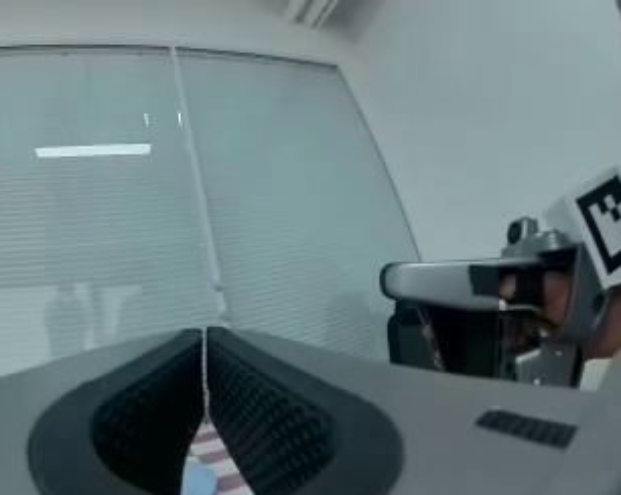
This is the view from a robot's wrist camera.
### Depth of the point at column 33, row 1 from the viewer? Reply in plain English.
The depth is 0.79 meters.

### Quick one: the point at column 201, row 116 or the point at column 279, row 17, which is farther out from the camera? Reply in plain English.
The point at column 279, row 17 is further.

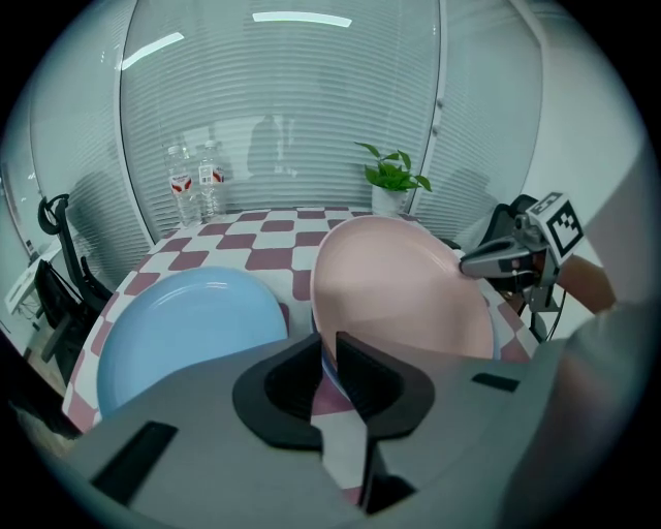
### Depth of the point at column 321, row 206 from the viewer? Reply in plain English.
The depth is 0.53 meters.

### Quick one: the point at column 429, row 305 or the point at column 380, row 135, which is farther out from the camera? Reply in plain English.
The point at column 380, row 135 is further.

